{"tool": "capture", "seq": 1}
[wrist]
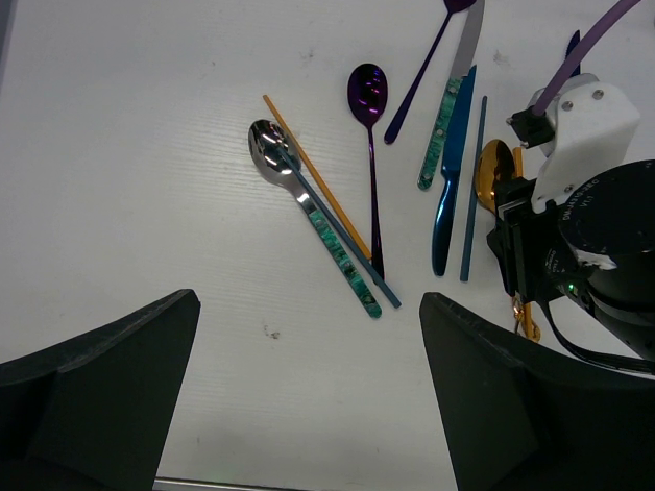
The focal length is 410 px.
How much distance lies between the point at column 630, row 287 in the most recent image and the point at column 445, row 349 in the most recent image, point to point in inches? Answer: 5.0 inches.
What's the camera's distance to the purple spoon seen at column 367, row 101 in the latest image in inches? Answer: 15.0 inches.
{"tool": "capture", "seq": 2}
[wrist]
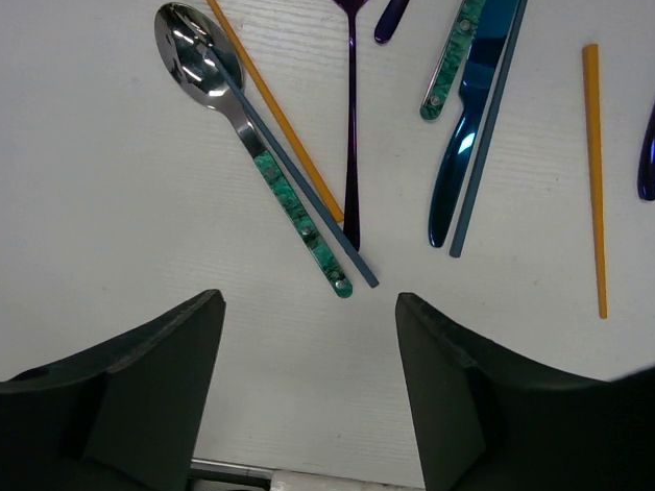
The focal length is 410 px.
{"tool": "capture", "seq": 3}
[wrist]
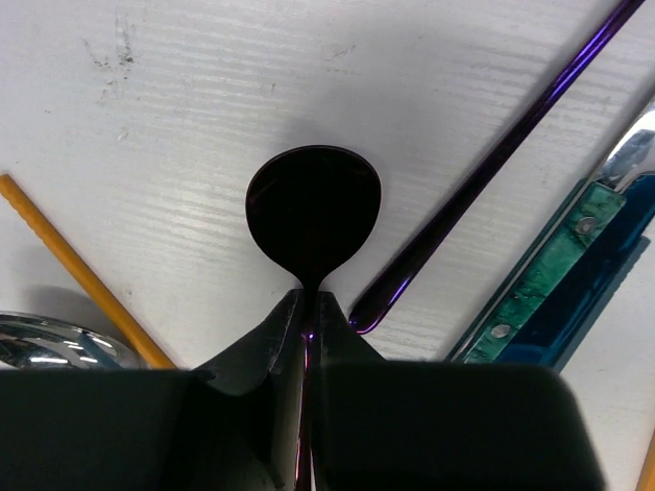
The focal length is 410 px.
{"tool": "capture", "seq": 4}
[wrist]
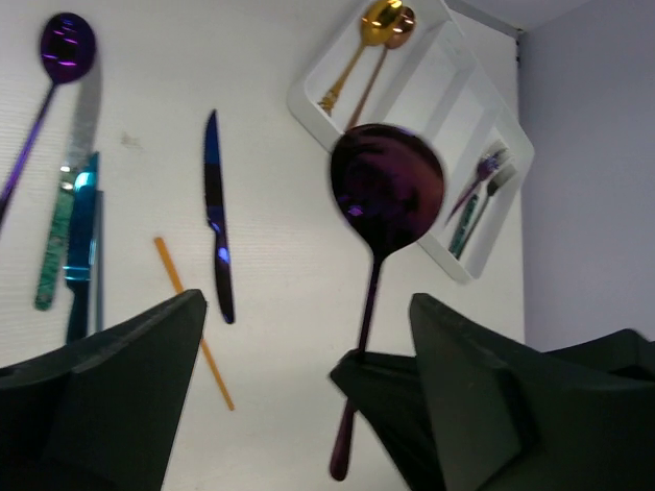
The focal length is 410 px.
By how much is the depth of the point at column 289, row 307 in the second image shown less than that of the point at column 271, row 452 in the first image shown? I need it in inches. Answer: 2.7 inches.
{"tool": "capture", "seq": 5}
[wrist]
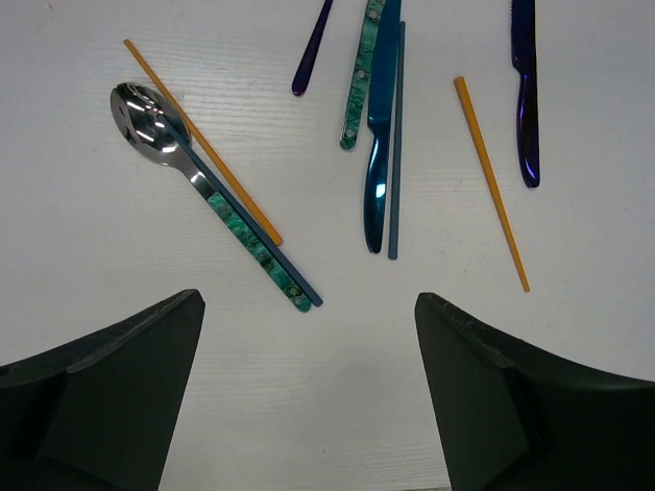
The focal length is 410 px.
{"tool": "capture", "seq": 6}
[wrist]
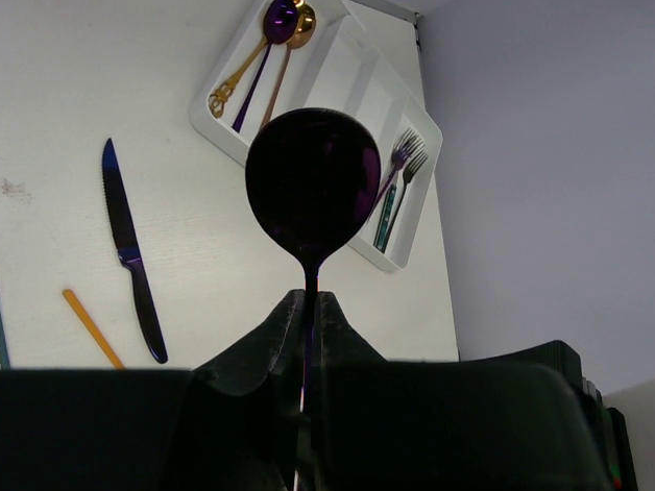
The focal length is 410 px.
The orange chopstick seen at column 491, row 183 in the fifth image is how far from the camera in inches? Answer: 13.2 inches.
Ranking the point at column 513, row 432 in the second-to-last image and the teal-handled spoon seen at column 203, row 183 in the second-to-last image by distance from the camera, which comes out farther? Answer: The teal-handled spoon seen at column 203, row 183 in the second-to-last image.
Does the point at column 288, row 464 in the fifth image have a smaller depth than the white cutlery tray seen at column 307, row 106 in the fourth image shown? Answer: Yes.
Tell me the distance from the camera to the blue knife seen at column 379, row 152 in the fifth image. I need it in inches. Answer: 12.7 inches.
